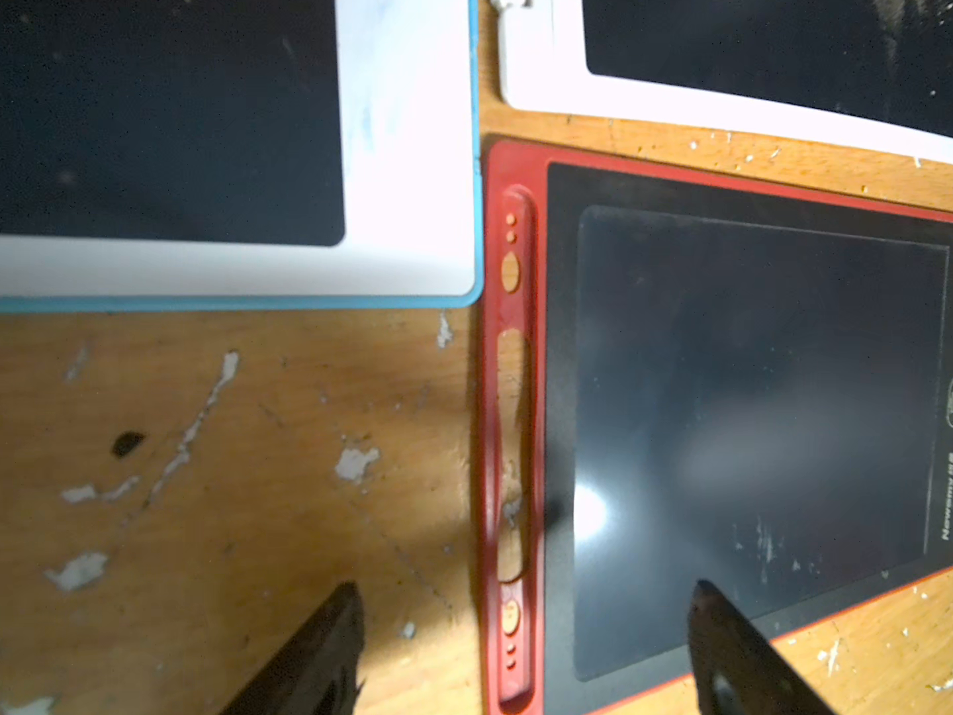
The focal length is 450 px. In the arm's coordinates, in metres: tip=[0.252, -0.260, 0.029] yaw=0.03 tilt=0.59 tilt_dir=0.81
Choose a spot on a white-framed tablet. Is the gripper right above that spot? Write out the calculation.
White-framed tablet: pixel (793, 44)
Where the gripper would land: (485, 562)
Gap right in the image ≈ 0.099 m
Gap up in the image ≈ 0.135 m
Image right, in the arm's axes = (cos(yaw), sin(yaw)) = (cos(0.03), sin(0.03)) = (1.000, 0.030)
Image up, in the arm's axes = (-sin(yaw), cos(yaw)) = (-0.030, 1.000)
Move = gap right · image right + gap up · image up = 0.099 · (1.000, 0.030) + 0.135 · (-0.030, 1.000) = (0.095, 0.138) m
New position = tip + move = (0.252, -0.260) + (0.095, 0.138) = (0.347, -0.122) m
Distance to move = √(0.095² + 0.138²) = 0.168 m
Lined up (within 0.02 m)? 0.168 ≥ 0.02, so no
